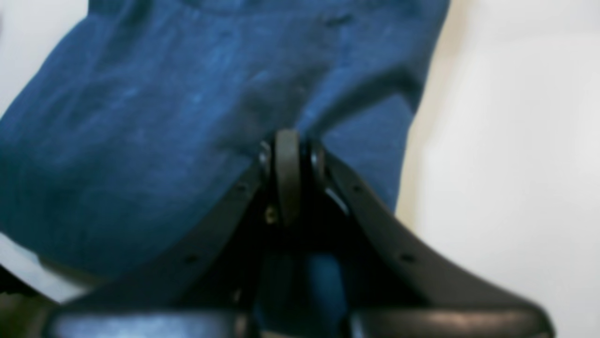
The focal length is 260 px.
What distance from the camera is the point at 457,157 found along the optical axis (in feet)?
0.469

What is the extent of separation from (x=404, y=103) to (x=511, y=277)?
0.344ft

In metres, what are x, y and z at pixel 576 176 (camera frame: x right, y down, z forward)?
(0.149, 0.004, 0.137)

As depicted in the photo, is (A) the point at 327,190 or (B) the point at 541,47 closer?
(A) the point at 327,190

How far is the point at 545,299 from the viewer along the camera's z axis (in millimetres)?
128

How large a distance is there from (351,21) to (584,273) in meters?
0.180

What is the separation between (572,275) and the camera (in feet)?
0.423

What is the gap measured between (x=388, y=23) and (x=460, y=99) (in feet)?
0.197

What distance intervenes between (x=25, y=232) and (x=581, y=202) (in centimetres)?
29.3

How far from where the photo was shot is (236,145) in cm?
13.5

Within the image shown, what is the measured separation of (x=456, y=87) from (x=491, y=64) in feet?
0.085

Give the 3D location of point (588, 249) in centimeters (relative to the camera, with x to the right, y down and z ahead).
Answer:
(14.9, 4.2, 13.0)

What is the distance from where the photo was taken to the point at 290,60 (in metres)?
0.140

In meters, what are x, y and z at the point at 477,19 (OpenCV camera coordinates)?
(0.108, -0.092, 0.156)

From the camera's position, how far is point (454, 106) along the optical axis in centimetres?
14.8

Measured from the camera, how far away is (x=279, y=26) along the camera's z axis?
0.477 ft

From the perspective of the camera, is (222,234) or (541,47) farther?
(541,47)

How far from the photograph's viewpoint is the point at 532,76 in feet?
0.484

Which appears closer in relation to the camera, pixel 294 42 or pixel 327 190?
pixel 327 190

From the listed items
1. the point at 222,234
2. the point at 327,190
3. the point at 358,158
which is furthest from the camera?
the point at 358,158

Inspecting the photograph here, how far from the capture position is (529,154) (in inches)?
5.53

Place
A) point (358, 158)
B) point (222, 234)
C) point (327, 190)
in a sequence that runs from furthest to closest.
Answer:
point (358, 158), point (327, 190), point (222, 234)

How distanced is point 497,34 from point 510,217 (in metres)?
0.109
